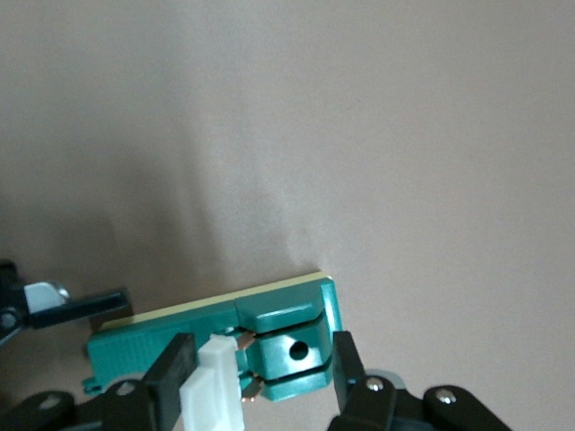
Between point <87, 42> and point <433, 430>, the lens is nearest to point <433, 430>.
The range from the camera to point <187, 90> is 20 centimetres.
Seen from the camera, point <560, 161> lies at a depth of 25 centimetres.
